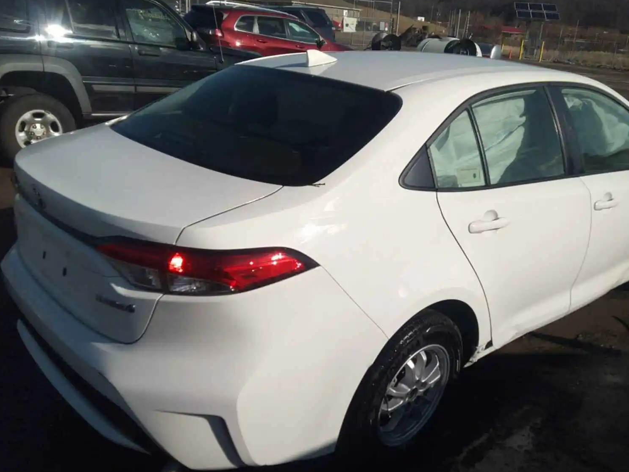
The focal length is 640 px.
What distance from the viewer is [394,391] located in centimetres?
264

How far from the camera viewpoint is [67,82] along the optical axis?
680cm

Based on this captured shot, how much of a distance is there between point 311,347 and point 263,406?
245 millimetres

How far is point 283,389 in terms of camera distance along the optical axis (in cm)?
212

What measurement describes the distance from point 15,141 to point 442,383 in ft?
17.9

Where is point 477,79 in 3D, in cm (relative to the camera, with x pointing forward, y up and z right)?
(300, 73, 76)

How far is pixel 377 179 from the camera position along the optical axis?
7.94 feet

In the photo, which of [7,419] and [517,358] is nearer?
[7,419]

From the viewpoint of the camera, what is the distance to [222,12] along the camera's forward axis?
1278 cm

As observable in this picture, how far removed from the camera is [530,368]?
3608mm

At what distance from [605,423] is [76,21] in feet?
20.5

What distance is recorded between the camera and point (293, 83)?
3073mm

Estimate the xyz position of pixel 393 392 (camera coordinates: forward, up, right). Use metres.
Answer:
(2.64, -0.65, 0.33)

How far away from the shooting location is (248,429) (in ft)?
6.88

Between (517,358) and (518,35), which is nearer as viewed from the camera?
(517,358)

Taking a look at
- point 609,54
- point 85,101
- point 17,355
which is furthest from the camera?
point 609,54

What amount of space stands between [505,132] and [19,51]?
5229 millimetres

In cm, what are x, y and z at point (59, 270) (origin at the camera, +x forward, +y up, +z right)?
(242, -13, -94)

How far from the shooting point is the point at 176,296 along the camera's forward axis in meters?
2.05

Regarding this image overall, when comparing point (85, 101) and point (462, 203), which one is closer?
point (462, 203)

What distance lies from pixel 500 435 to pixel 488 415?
158 mm

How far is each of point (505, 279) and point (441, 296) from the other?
52 centimetres

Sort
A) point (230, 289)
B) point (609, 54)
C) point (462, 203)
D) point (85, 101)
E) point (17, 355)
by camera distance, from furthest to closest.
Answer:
point (609, 54)
point (85, 101)
point (17, 355)
point (462, 203)
point (230, 289)
